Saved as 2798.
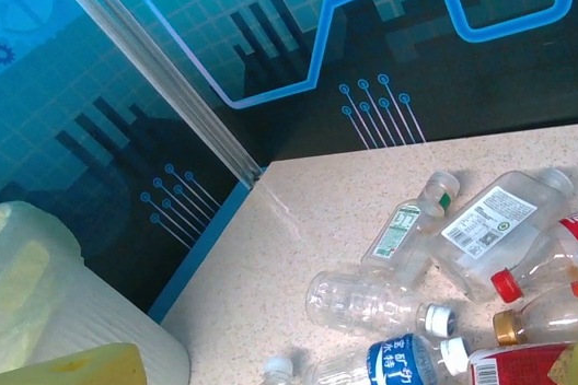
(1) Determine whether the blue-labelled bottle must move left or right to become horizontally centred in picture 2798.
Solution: left
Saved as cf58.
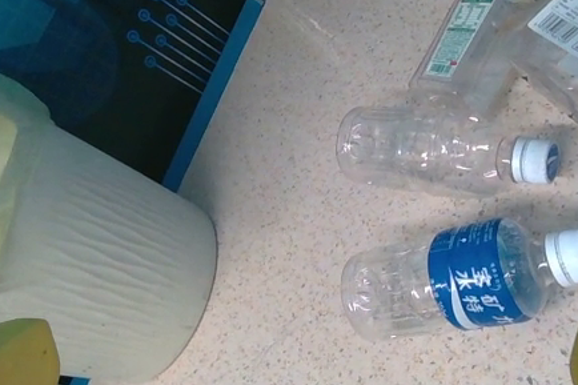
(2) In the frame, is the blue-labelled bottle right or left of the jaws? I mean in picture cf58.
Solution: right
